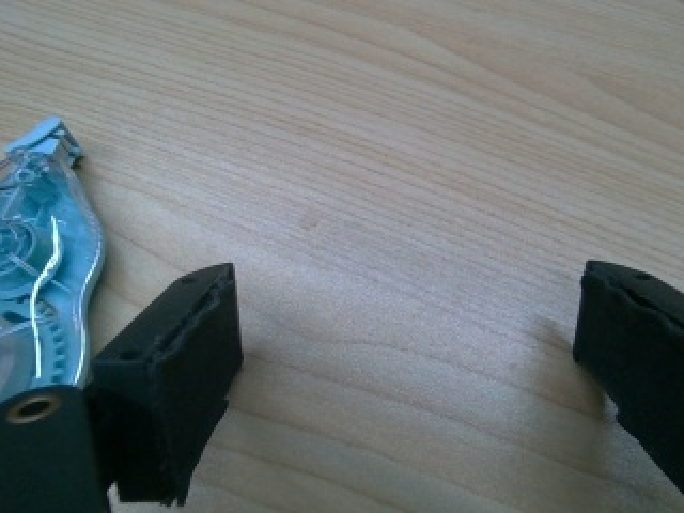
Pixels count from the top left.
Operator: Find the depth of the spot at column 285, row 415. [centimetres]
Robot: 9.9
Operator: Which one is less deep in the scene, the spot at column 413, row 75 or the spot at column 612, row 244?
Robot: spot at column 612, row 244
Operator: Estimate the distance that separates the spot at column 197, row 343 and the spot at column 642, row 281. [centimetres]
Robot: 7.5
Operator: I need to know which is nearer the camera, the spot at column 197, row 343 or the spot at column 529, row 368.
Robot: spot at column 197, row 343
Operator: Range to the spot at column 642, row 281? [centimetres]
Robot: 7.7
Operator: I want to know how far the spot at column 212, row 370 is from the camera. [centimetres]
Robot: 7.8
